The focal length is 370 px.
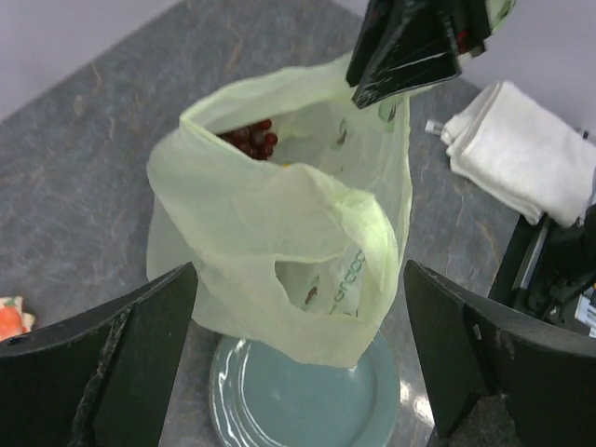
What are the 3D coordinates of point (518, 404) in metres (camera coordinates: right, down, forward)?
(0.041, 0.035, 0.070)

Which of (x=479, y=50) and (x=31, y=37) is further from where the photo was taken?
(x=31, y=37)

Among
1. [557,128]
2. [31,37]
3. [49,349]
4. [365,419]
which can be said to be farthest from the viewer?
[557,128]

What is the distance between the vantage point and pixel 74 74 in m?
0.556

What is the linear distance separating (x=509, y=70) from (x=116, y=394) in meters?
0.807

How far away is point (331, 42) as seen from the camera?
67.7cm

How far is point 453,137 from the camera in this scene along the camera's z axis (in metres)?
0.615

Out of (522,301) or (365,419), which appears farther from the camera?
(522,301)

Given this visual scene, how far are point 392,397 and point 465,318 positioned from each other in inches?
15.13

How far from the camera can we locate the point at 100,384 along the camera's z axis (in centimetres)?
7.9

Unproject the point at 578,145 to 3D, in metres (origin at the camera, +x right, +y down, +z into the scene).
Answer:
(0.463, -0.133, 0.606)

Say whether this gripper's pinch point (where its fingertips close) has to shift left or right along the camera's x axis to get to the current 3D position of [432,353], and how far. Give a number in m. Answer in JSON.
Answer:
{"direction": "right", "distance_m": 0.043}

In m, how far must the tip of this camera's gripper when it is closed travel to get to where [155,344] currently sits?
0.061

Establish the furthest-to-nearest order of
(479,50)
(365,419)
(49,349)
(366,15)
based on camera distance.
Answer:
(365,419) → (366,15) → (479,50) → (49,349)

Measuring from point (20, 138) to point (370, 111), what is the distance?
48.0 cm

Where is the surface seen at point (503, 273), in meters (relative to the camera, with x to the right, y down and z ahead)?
(0.299, 0.072, 0.541)

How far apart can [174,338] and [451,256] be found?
48.8 centimetres

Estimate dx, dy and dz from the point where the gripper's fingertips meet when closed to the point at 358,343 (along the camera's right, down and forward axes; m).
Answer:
(0.035, 0.052, 0.067)

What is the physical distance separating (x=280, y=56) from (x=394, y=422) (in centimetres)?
58.9

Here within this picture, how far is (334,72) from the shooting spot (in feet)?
1.068

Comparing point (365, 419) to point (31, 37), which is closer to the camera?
point (365, 419)

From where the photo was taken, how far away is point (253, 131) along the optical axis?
495 millimetres

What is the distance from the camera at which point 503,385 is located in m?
0.075

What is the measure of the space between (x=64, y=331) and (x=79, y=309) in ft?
1.361

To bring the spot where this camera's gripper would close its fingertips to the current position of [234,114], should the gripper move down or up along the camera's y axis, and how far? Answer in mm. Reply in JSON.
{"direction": "up", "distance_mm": 120}

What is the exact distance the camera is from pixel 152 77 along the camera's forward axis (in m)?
0.577

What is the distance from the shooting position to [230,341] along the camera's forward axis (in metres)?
0.424
